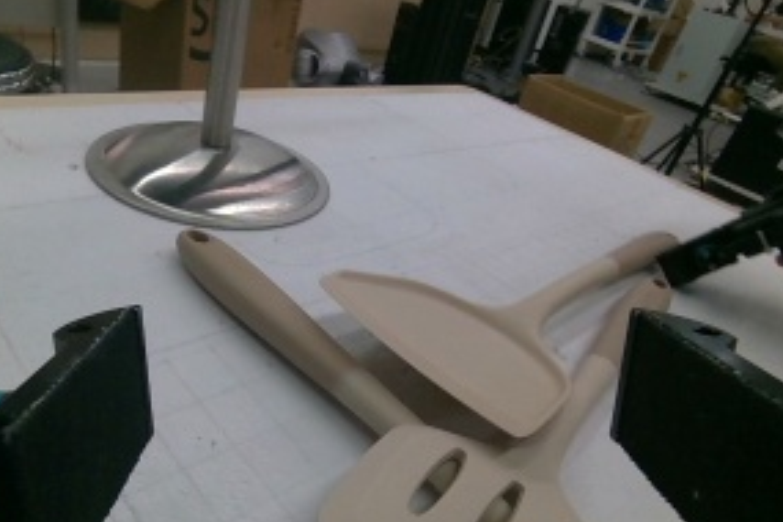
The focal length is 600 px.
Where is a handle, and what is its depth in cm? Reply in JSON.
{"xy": [223, 273], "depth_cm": 26.2}
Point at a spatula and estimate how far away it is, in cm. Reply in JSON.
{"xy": [471, 344], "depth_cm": 24.7}
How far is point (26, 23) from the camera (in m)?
1.70
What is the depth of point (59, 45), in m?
1.77
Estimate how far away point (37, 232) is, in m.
0.28
